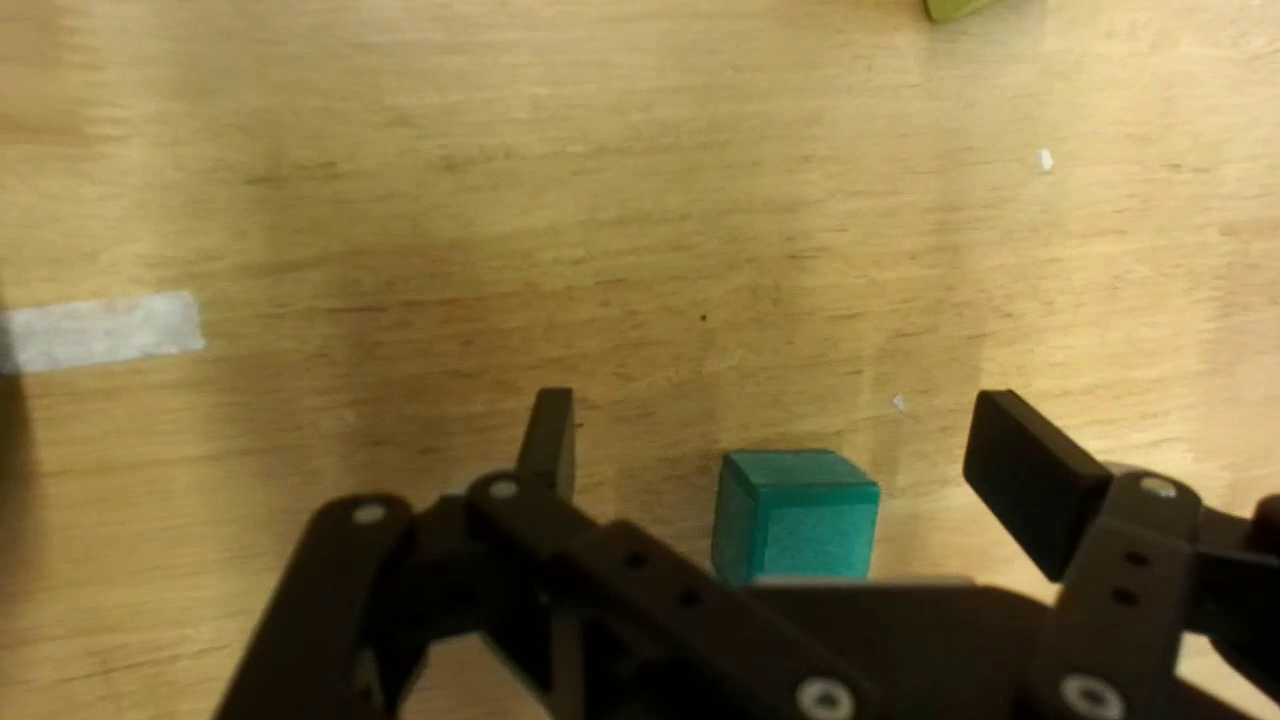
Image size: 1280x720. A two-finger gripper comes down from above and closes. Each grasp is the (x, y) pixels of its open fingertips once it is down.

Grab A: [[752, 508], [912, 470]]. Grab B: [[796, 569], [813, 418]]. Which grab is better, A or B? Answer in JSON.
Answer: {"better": "B", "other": "finger_hits_object"}

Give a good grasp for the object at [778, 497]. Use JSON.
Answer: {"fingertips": [[784, 584], [788, 405]]}

